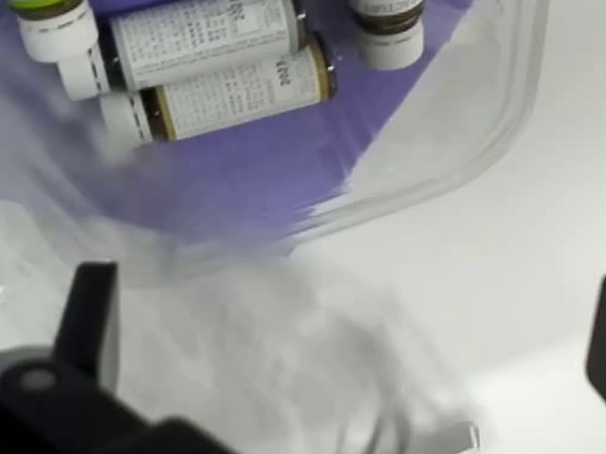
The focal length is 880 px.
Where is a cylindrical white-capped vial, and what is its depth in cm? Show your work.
Pixel: (197, 36)
Edges: (60, 69), (304, 11)
Size in pixels = sqrt((304 - 60)^2 + (69 - 11)^2) = 251 px
Physical size ≈ 7.7 cm
Distance = focal length * physical size / size in pixels = 880 * 7.7 / 251 = 27.0 cm
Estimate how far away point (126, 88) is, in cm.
28.1
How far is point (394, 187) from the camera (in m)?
0.37
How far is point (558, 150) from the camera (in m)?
0.37
